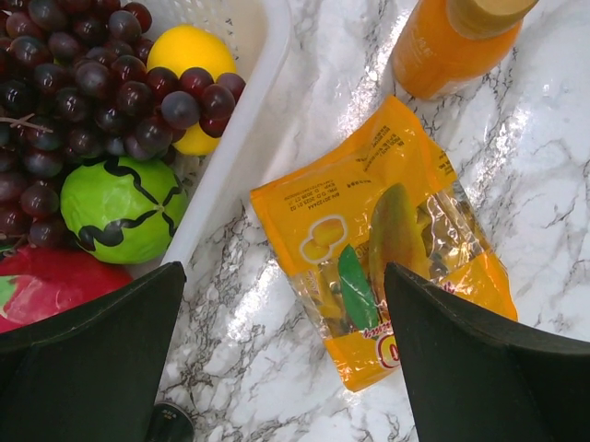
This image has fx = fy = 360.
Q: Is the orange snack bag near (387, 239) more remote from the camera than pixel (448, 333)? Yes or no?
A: yes
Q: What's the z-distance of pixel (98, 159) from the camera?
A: 22.9 cm
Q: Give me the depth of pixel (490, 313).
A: 9.2 cm
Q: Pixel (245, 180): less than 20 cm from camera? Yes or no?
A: no
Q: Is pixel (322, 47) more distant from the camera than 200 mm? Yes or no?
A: yes
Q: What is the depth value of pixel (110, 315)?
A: 9.4 cm
